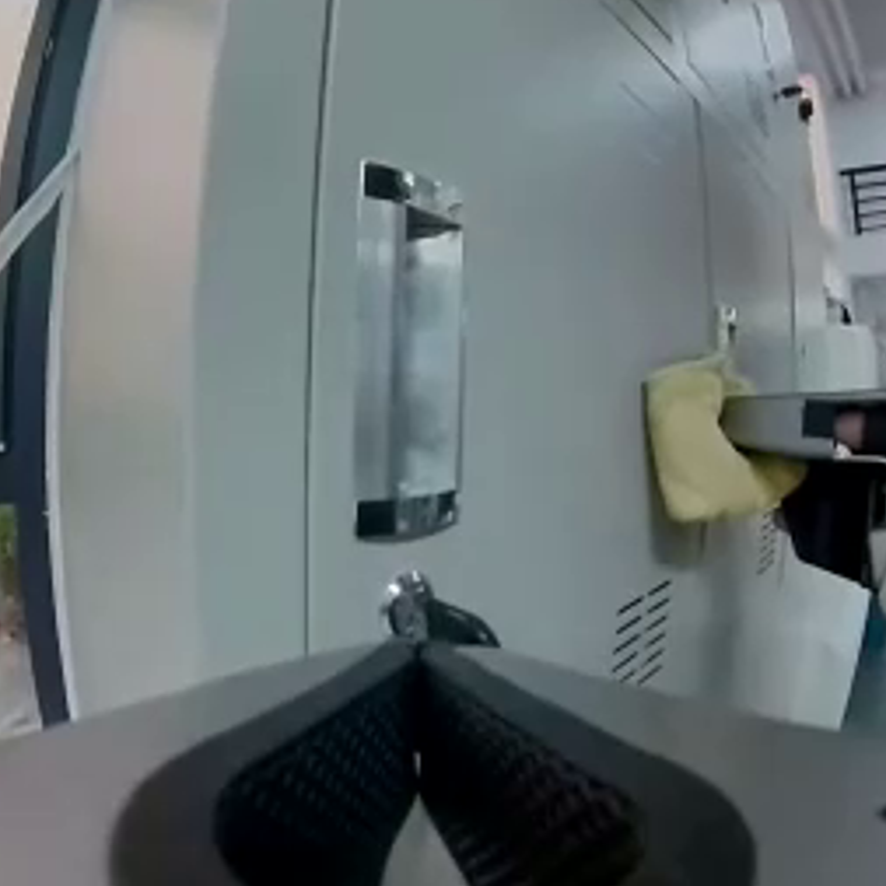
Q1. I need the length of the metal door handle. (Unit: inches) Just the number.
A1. 4.3

